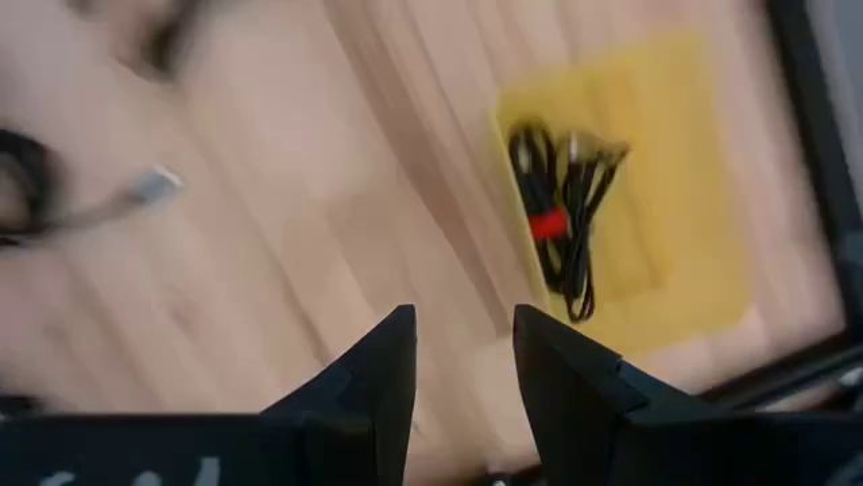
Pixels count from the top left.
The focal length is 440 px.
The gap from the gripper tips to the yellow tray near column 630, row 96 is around 27.6 cm.
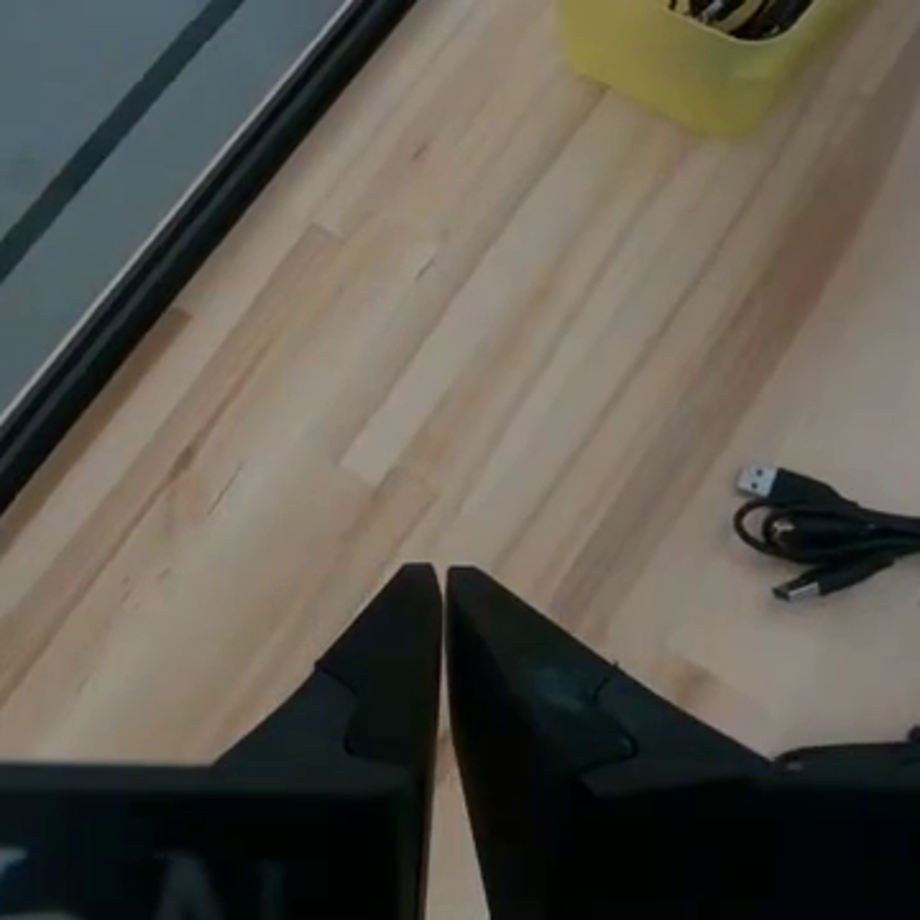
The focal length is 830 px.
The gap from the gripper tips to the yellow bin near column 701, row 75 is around 38.1 cm.
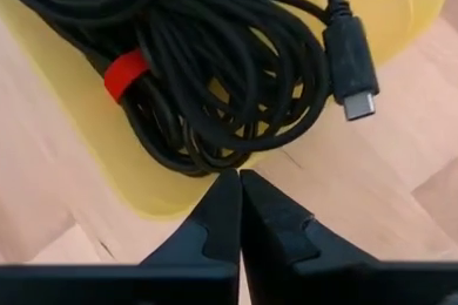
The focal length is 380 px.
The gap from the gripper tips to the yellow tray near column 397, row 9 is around 13.5 cm.
